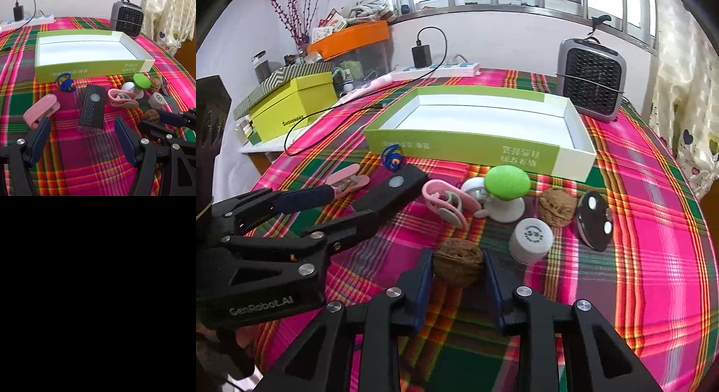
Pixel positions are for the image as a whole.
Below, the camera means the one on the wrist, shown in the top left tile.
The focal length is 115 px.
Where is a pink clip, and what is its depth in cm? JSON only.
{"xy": [41, 109], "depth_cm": 12.2}
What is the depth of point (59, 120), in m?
0.14
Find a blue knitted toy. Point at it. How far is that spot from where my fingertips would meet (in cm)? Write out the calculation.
Where the fingertips would meet: at (82, 118), depth ≈ 13.1 cm
Blue knitted toy: at (65, 83), depth ≈ 16.1 cm
Ahead = object depth - fingertip depth = 16.1 - 13.1 = 3.0 cm
Right of the fingertips ≈ -2.3 cm
Down from the fingertips ≈ -4.2 cm
Straight-line distance = sqrt(ahead^2 + right^2 + down^2) = sqrt(3.0^2 + (-2.3)^2 + (-4.2)^2) = 5.7 cm
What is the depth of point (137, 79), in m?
0.17
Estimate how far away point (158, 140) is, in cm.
9.5
